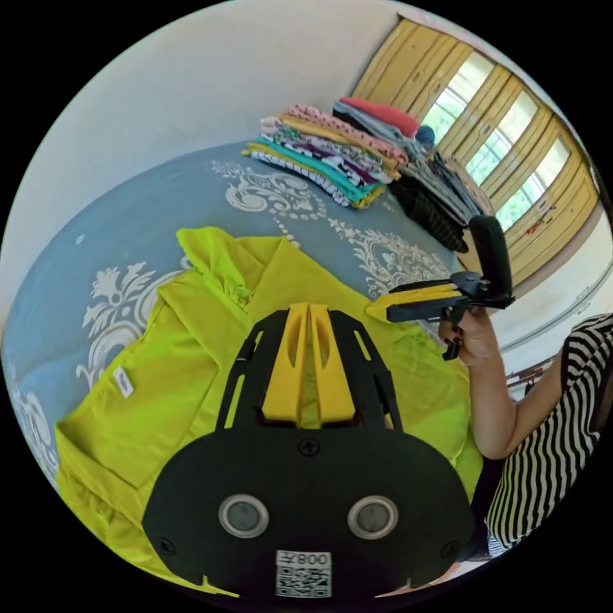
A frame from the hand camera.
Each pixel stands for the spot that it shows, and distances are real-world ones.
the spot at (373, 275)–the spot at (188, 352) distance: 34 centimeters
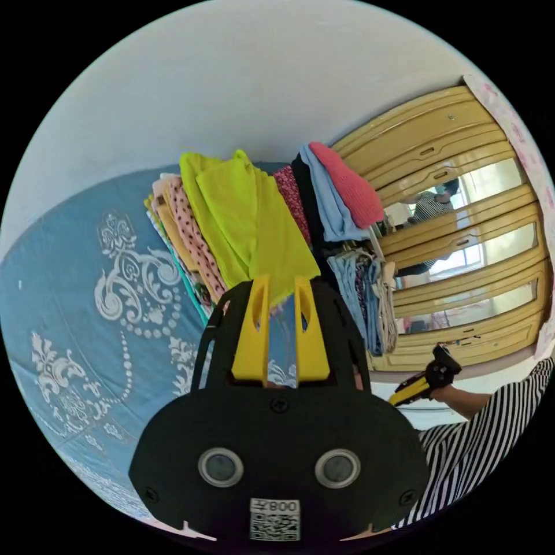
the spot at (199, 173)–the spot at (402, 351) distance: 166 centimeters
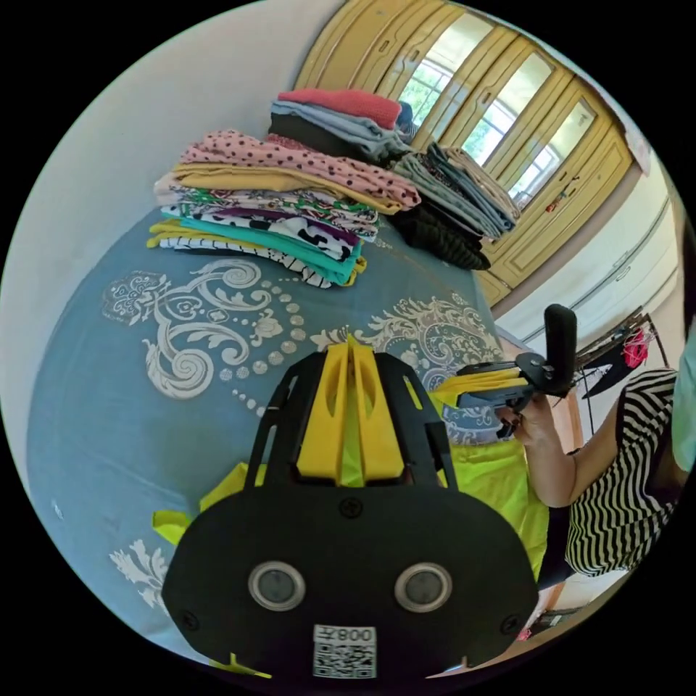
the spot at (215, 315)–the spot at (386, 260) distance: 38 centimeters
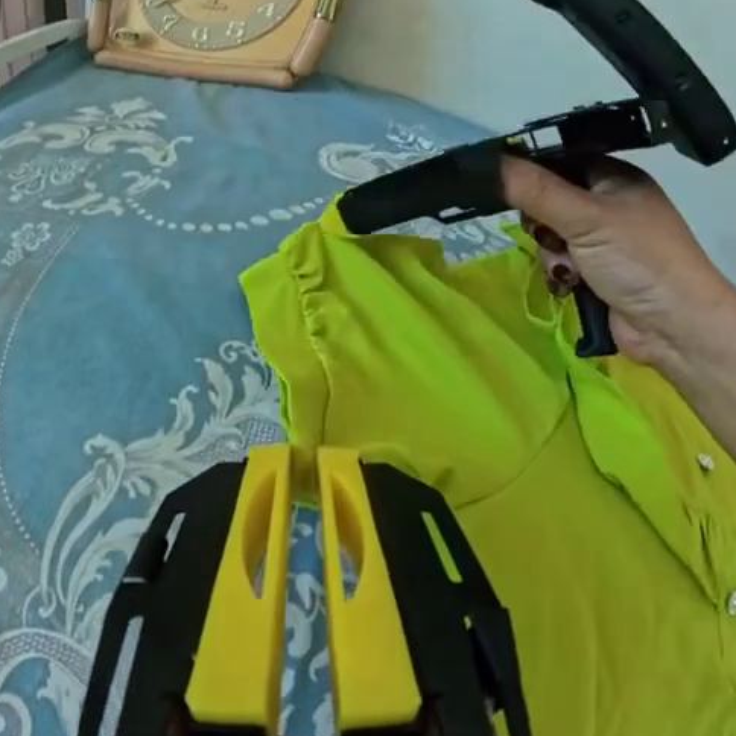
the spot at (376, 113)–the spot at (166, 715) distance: 70 centimeters
